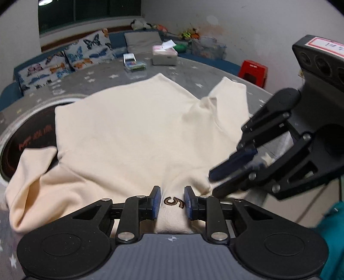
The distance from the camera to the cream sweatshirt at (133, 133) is 0.237 m.
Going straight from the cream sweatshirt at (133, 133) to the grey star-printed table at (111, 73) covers 0.339 m.
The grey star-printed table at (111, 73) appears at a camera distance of 0.448 m.
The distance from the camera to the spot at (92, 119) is 0.261 m.
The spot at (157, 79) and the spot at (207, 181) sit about 0.302 m from each other.
